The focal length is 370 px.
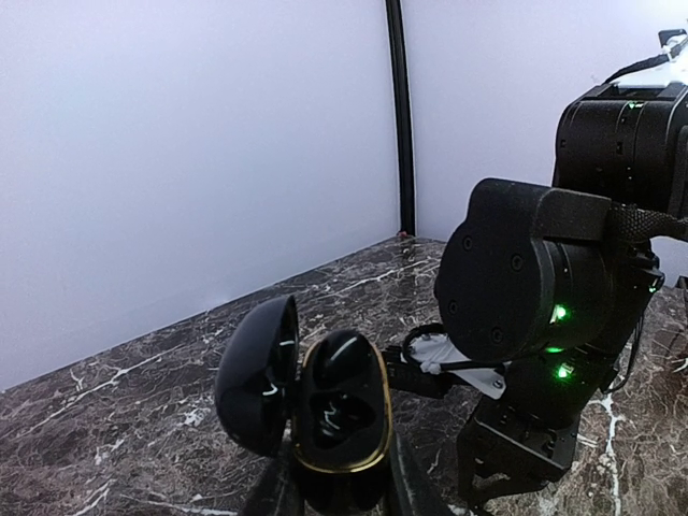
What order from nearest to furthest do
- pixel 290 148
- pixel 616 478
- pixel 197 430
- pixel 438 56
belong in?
1. pixel 616 478
2. pixel 197 430
3. pixel 290 148
4. pixel 438 56

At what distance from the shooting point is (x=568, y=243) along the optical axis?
4.59 inches

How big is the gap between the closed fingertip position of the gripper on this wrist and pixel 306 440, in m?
0.026

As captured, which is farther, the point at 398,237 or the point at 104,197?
the point at 398,237

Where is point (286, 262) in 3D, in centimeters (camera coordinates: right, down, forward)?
(-10.1, 0.7, 76.7)

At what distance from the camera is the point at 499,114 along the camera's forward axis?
0.759 meters

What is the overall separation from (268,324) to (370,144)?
862 mm

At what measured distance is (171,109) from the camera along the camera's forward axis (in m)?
0.538

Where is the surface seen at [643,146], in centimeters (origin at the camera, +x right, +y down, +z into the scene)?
(13.6, -5.0, 11.8)

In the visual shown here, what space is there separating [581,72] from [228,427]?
85.7cm

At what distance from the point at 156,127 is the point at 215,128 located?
110 millimetres

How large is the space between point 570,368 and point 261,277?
0.630 meters

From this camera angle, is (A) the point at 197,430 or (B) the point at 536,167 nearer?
(A) the point at 197,430

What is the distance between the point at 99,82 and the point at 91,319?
0.375 m

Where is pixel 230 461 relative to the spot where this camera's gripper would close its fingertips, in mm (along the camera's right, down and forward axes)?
(-100, 134, 207)

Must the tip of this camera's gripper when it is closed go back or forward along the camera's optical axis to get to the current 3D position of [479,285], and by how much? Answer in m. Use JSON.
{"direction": "forward", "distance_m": 0.038}

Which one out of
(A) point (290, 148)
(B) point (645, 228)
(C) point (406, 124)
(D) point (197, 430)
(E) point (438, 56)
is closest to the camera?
(B) point (645, 228)

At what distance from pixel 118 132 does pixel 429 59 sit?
0.751 m

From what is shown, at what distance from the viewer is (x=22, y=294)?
0.413 m

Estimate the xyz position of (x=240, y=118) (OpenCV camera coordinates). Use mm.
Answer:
(-175, -259, 632)

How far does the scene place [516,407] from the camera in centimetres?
18.3

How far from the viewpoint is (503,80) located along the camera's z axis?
72.0cm

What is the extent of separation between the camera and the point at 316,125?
2.488 feet

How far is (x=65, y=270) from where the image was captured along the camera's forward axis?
0.460 m

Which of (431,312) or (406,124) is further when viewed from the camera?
(406,124)

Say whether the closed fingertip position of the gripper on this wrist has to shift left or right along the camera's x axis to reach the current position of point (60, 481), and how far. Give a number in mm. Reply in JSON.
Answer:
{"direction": "left", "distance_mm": 275}

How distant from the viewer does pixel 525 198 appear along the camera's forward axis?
112 mm
